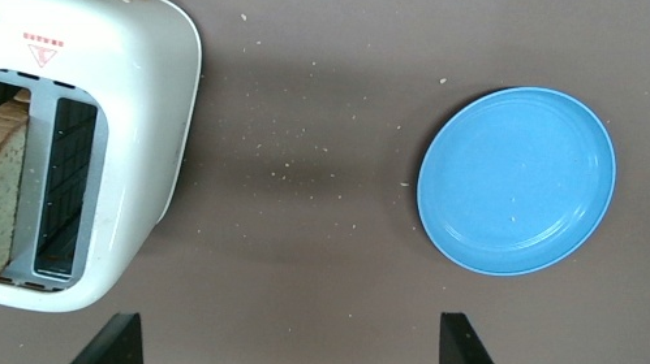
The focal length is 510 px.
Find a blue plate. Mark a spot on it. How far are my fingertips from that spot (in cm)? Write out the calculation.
Where the fingertips would meet: pixel (293, 323), depth ≈ 16.4 cm
Blue plate: pixel (516, 181), depth ≈ 51.3 cm
Ahead = object depth - fingertip depth = 51.3 - 16.4 = 34.9 cm
Right of the fingertips ≈ 20.5 cm
Down from the fingertips ≈ -1.3 cm
Distance = √(ahead² + right² + down²) = √(34.9² + 20.5² + (-1.3)²) = 40.5 cm
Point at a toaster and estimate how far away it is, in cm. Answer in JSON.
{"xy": [67, 159], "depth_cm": 36.1}
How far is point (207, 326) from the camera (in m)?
0.549
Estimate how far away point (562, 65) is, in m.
0.488
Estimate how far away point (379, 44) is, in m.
0.474
